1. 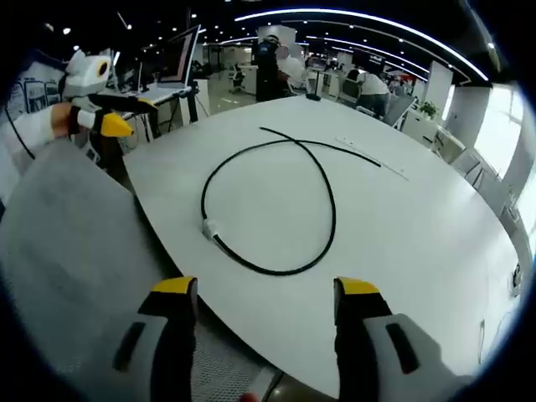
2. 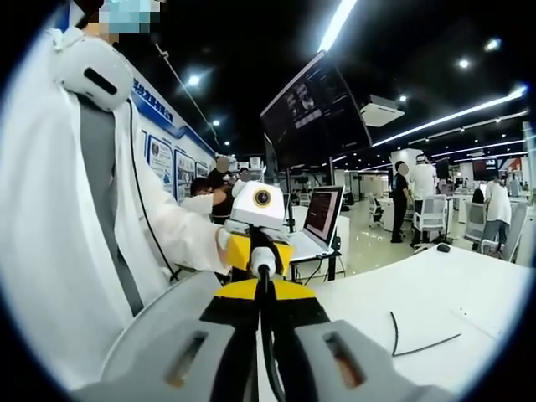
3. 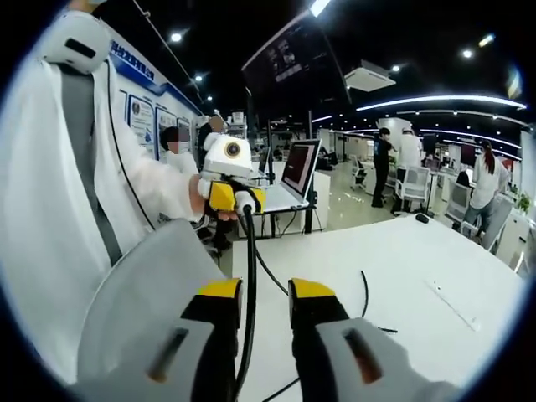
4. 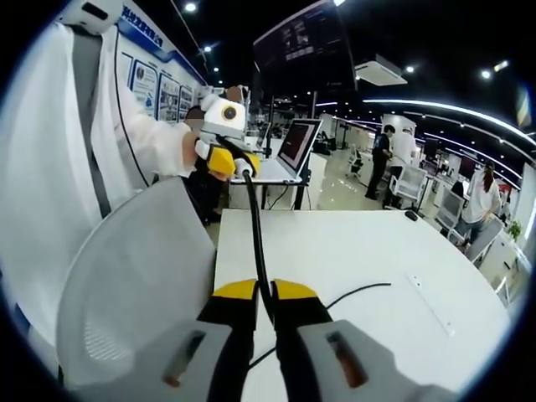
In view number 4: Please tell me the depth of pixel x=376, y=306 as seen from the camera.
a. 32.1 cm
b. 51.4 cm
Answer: a.
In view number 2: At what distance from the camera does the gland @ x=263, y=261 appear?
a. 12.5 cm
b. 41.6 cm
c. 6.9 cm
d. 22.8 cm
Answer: a.
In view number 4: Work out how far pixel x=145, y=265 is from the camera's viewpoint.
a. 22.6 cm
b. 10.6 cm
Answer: a.
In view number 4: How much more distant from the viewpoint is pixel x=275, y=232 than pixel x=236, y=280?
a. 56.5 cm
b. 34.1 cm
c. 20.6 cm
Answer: c.
